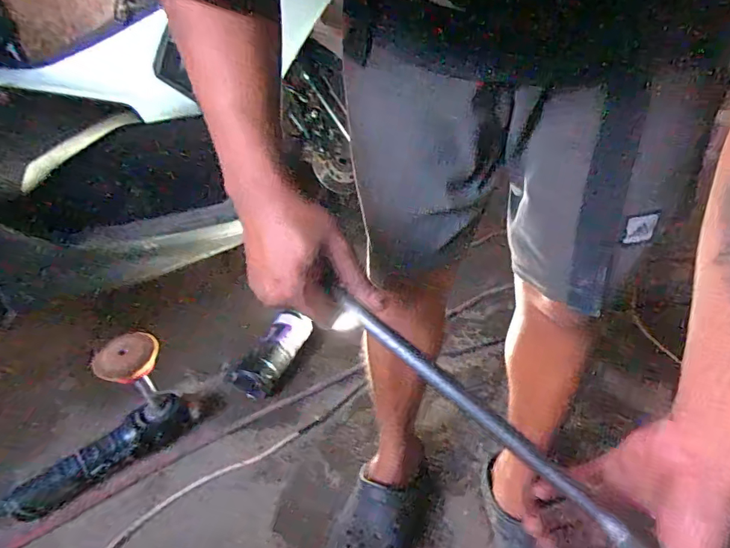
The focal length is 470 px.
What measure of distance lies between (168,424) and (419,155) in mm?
689

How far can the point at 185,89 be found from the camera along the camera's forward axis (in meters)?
0.933

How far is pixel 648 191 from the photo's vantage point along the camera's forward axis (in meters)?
0.401

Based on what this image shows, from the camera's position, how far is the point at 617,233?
1.387 ft

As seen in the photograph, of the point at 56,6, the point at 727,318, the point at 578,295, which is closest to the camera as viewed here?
the point at 727,318

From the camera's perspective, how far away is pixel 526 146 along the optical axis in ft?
1.552

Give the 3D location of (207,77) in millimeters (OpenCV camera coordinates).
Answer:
(-121, -152, 375)

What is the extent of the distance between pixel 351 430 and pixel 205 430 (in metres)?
0.265

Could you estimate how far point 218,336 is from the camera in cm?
104.3

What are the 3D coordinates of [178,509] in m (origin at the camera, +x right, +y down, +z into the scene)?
(-0.295, 0.375, 0.772)

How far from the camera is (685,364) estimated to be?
30.0 centimetres

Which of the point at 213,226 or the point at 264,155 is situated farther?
the point at 213,226

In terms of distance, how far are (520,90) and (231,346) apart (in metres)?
0.842

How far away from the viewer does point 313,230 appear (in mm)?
364

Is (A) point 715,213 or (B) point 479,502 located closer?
(A) point 715,213

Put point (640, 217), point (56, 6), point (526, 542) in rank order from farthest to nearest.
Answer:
point (56, 6) > point (526, 542) > point (640, 217)

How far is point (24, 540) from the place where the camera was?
28.62 inches

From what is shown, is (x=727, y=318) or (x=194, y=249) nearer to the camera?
(x=727, y=318)

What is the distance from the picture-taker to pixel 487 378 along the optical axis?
96.7 cm

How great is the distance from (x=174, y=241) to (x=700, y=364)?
90.6 cm

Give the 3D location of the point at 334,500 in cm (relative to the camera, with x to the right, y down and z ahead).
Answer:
(-4.9, 36.4, 76.6)

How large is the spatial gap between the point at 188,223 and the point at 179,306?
17.2 cm

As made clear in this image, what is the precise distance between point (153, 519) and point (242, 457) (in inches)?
6.15
